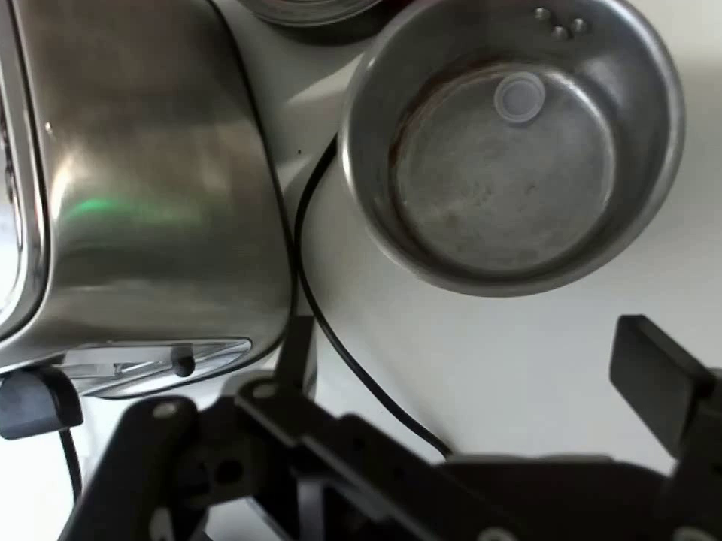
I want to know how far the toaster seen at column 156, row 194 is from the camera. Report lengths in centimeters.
around 23.9 cm
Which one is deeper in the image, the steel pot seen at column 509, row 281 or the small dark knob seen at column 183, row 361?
the small dark knob
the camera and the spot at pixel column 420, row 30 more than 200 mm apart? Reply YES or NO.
YES
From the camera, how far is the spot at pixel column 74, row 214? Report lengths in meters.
around 0.201 m
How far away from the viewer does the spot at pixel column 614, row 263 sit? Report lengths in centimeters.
around 30.8 cm
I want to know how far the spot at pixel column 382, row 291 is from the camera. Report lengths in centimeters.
around 34.4 cm
